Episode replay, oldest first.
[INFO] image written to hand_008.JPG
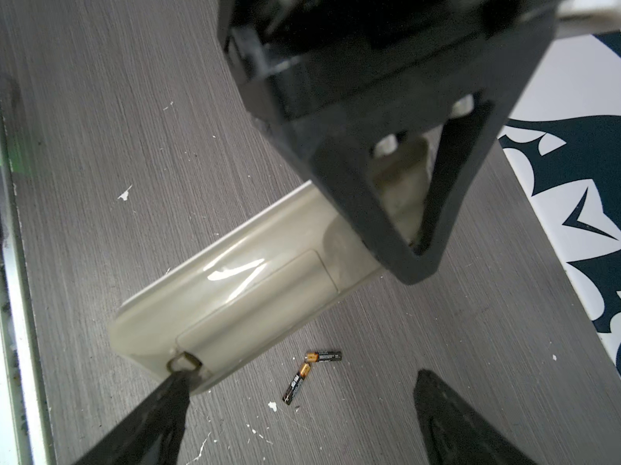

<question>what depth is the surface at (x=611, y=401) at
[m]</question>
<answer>0.406</answer>
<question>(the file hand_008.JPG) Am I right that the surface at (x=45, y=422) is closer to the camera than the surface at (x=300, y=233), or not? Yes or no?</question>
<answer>no</answer>
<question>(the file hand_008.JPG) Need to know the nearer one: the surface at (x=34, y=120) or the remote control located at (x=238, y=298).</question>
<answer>remote control located at (x=238, y=298)</answer>
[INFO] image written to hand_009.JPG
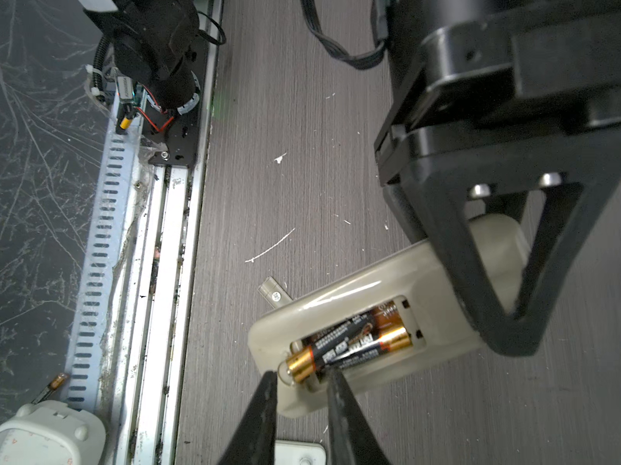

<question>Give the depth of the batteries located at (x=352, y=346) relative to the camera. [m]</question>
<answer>0.114</answer>
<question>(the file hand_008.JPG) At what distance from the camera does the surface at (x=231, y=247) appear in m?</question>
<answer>0.091</answer>
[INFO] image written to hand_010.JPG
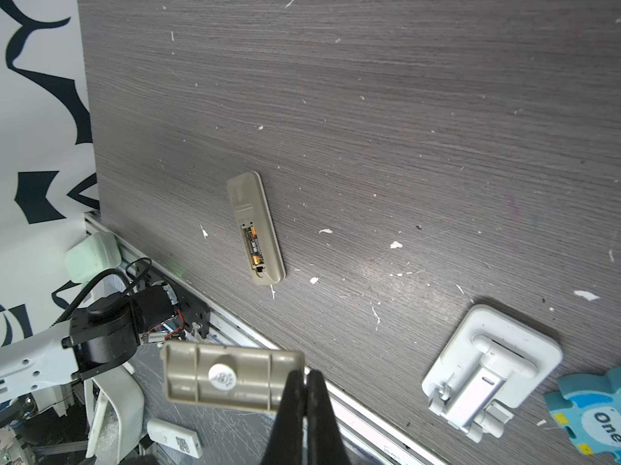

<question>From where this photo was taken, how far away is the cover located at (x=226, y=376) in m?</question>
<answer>0.099</answer>
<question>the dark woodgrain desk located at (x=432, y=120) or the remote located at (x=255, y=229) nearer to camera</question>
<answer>dark woodgrain desk</answer>
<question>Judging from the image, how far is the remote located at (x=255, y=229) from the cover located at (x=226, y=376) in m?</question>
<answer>0.223</answer>
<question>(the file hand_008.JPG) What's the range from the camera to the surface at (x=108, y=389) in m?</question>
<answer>0.249</answer>
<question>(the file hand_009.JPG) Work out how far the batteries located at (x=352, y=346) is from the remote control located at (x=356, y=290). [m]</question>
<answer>0.023</answer>
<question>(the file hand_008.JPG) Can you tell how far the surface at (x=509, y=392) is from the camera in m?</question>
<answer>0.363</answer>
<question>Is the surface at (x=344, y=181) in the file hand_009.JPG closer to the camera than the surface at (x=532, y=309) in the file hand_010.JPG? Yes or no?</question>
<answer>no</answer>
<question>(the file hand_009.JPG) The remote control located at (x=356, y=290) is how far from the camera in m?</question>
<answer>0.115</answer>
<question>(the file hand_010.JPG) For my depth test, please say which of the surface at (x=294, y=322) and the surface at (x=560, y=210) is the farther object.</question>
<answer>surface at (x=294, y=322)</answer>
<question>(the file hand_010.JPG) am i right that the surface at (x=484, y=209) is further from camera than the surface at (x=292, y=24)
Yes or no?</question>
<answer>no</answer>
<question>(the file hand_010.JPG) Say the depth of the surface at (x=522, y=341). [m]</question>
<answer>0.209</answer>
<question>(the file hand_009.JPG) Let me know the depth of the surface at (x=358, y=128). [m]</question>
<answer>0.402</answer>
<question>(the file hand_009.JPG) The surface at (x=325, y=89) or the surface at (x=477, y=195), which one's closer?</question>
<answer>surface at (x=477, y=195)</answer>
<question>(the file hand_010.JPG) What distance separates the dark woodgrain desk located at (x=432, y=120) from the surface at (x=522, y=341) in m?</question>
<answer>0.180</answer>
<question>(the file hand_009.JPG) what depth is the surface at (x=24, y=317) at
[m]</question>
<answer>0.294</answer>
